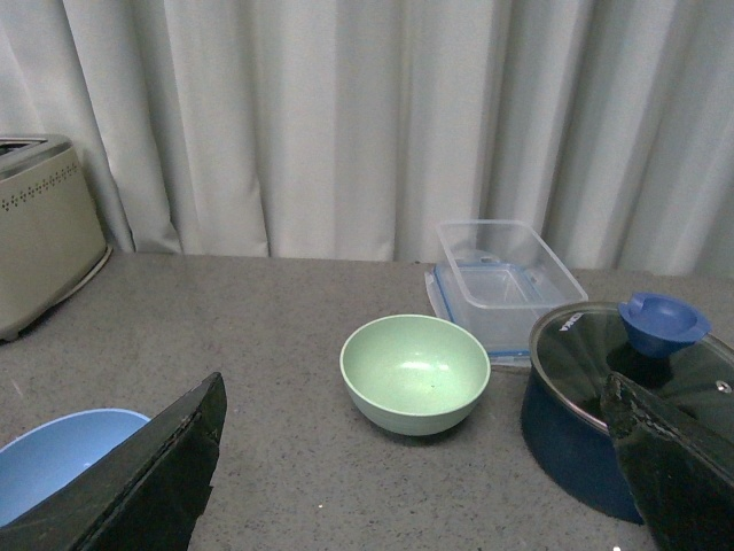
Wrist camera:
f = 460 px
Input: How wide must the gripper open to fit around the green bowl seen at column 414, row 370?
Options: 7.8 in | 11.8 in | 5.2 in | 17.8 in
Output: 5.2 in
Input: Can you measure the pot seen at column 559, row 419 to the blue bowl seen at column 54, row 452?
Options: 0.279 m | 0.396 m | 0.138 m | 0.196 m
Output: 0.396 m
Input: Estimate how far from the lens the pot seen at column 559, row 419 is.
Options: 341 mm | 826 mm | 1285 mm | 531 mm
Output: 341 mm
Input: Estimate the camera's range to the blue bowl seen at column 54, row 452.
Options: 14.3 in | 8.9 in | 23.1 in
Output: 14.3 in
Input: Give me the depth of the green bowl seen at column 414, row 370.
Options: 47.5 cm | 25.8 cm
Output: 47.5 cm
